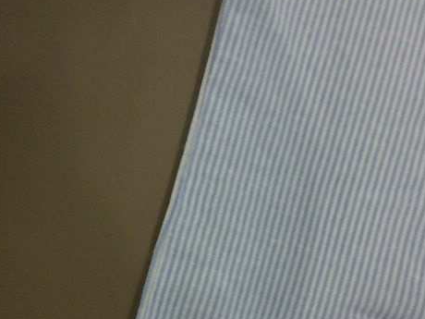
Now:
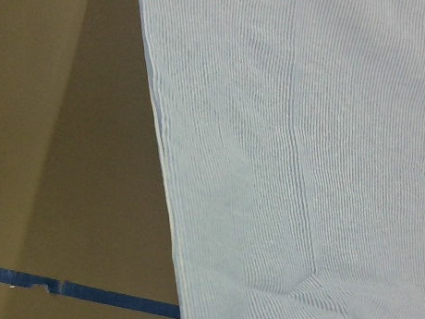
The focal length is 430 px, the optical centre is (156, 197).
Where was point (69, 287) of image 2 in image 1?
out of view
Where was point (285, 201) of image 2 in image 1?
out of view
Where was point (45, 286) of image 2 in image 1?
out of view
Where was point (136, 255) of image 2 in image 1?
out of view
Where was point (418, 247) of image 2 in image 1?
out of view
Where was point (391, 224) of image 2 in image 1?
out of view
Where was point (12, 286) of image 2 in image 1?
out of view
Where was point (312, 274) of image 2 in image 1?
out of view
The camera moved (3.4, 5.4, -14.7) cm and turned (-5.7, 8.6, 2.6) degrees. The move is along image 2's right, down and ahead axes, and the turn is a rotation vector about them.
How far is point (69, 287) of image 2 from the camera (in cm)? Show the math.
Match in image 1: out of view, so can't triangulate
Depth ≈ 29.4 cm
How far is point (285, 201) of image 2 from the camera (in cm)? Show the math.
Match in image 1: out of view, so can't triangulate
Depth ≈ 26.2 cm
